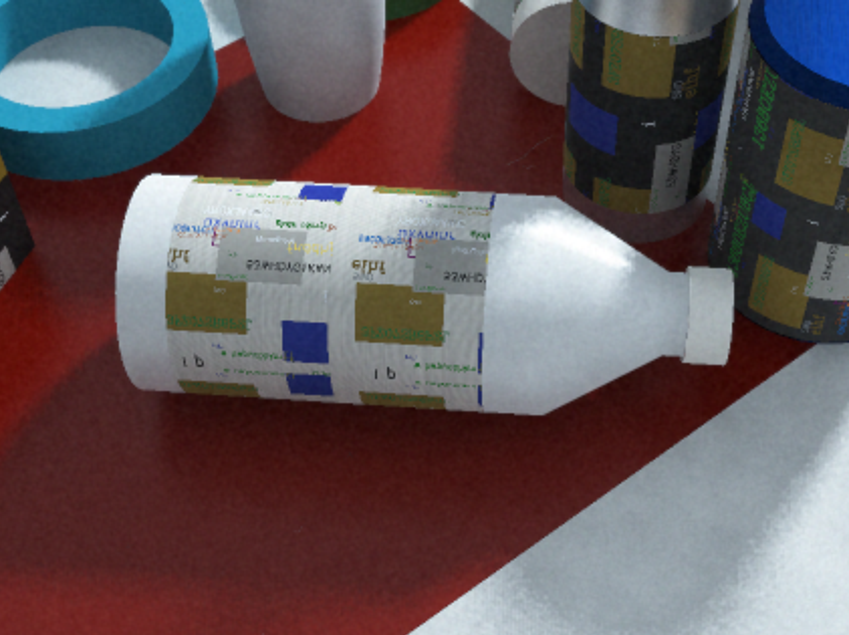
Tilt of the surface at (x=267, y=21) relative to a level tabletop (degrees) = 87
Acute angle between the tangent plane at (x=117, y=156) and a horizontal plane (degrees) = 90
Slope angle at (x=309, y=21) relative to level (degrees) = 88
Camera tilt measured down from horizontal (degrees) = 50
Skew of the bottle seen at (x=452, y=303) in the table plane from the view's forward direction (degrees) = 81
